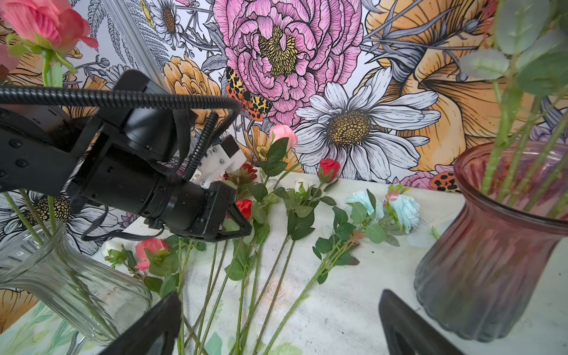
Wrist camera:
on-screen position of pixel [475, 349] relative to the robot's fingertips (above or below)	below
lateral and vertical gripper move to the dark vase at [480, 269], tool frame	right 7.7 inches, down 2.7 inches
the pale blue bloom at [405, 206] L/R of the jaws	right
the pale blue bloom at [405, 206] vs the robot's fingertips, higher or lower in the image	higher
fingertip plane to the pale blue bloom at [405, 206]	9.7 inches
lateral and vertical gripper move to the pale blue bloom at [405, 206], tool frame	right 8.9 inches, down 4.1 inches
